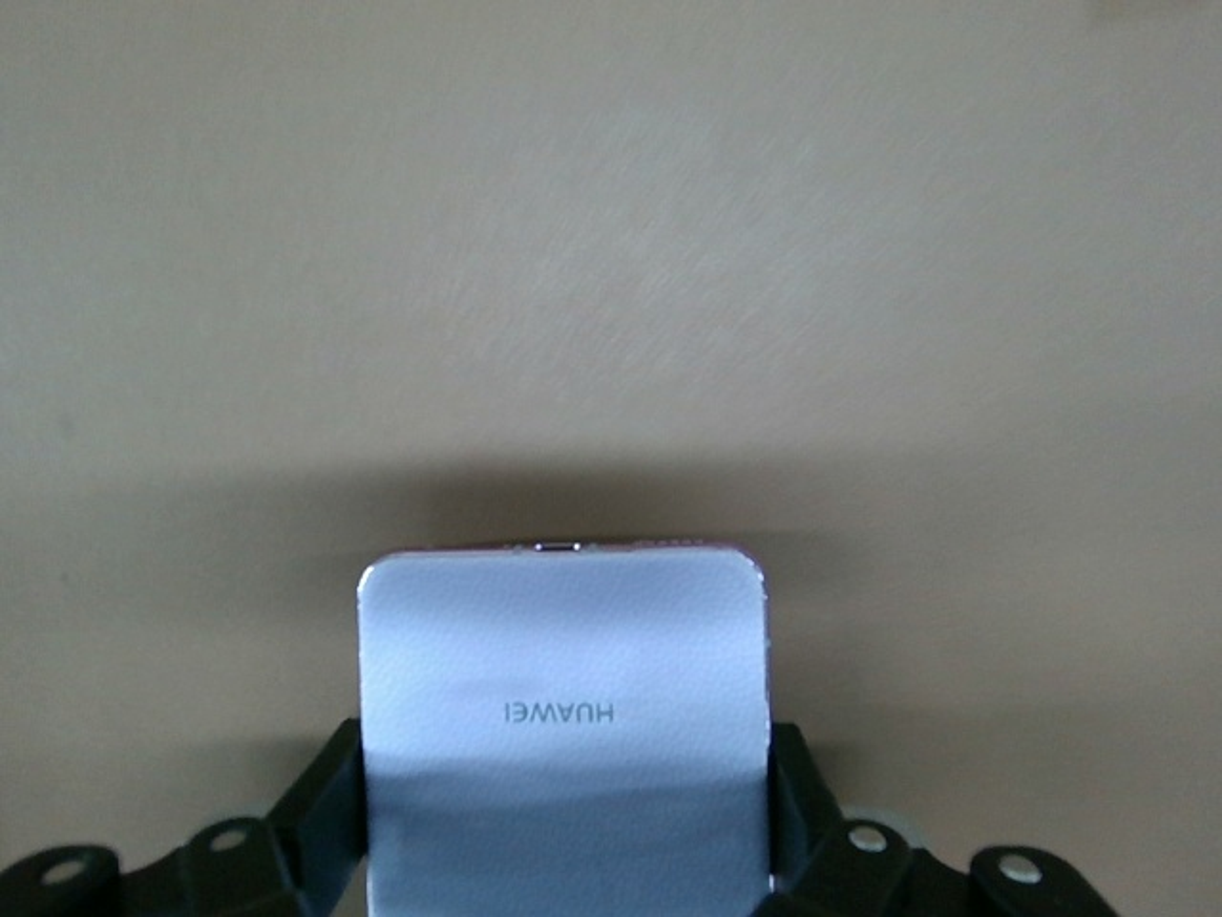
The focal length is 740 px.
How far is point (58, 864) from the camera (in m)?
0.099
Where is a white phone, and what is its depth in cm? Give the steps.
Position in the image: (566, 721)
Opposite edges: (363, 729), (768, 729)
Apparent span = 768 - 363 = 405 px
Physical span ≈ 7.1 cm
Depth = focal length · physical span / apparent span = 740 · 7.1 / 405 = 13.0 cm
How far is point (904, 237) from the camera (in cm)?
14.8
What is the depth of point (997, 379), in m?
0.150
